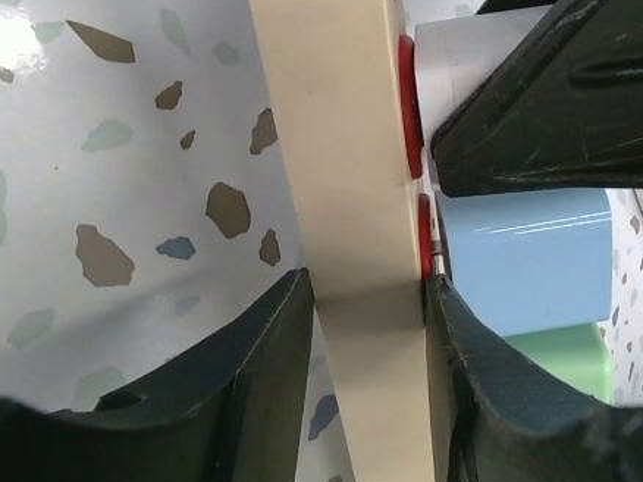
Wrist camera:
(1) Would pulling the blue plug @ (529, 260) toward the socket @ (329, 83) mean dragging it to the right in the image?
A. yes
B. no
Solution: B
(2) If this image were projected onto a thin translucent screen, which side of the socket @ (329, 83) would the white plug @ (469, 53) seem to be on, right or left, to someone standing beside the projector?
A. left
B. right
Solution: B
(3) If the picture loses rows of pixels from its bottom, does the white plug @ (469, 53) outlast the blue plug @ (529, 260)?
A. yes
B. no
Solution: A
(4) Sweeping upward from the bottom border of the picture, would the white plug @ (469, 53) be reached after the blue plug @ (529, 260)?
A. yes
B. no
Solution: A
